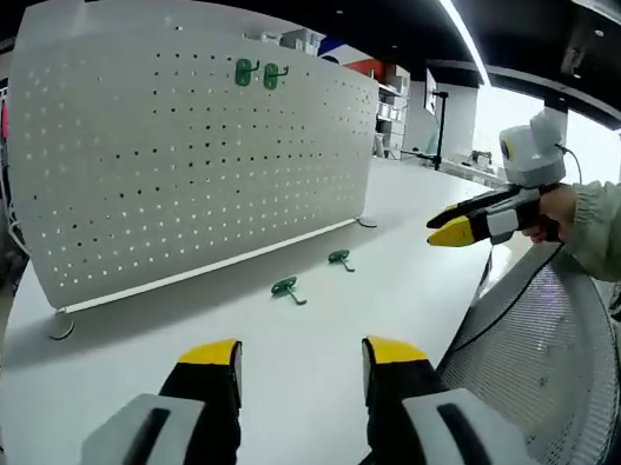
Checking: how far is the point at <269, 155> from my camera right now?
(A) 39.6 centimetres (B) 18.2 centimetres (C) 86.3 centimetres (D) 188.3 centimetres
A
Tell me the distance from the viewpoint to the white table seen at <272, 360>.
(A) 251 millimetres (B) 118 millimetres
A
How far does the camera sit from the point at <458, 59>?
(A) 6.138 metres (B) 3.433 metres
B
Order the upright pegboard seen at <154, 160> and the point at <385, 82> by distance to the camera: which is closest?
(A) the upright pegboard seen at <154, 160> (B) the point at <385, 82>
A
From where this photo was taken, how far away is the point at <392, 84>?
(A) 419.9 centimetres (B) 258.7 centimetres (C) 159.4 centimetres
A
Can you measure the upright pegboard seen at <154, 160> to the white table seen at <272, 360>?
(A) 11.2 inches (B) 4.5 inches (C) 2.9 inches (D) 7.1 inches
A
